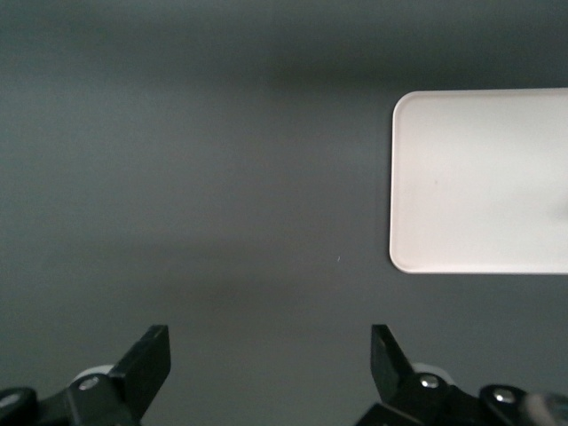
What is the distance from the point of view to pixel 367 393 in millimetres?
562

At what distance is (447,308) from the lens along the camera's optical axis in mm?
535

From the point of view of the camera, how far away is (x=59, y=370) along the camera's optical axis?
0.589 meters

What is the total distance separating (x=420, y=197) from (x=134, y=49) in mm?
482

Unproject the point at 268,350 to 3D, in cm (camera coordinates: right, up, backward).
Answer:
(-3.2, -22.6, -56.3)

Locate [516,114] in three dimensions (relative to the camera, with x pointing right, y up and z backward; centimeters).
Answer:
(32.8, 14.2, -48.7)

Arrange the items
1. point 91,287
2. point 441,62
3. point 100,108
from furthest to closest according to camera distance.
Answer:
1. point 91,287
2. point 100,108
3. point 441,62

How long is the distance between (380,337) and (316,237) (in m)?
0.408

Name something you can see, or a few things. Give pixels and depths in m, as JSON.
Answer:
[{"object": "tray", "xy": [484, 182], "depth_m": 0.503}]

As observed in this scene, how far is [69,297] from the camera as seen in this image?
57.0cm

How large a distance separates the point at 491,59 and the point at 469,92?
0.180 ft

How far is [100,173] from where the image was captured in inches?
21.11

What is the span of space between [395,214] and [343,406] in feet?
1.097

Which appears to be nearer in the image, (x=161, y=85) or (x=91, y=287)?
(x=161, y=85)

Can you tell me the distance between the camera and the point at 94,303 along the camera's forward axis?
1.865ft

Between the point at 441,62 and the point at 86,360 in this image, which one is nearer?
the point at 441,62

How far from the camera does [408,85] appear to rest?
0.492 m

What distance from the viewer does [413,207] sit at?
1.686ft
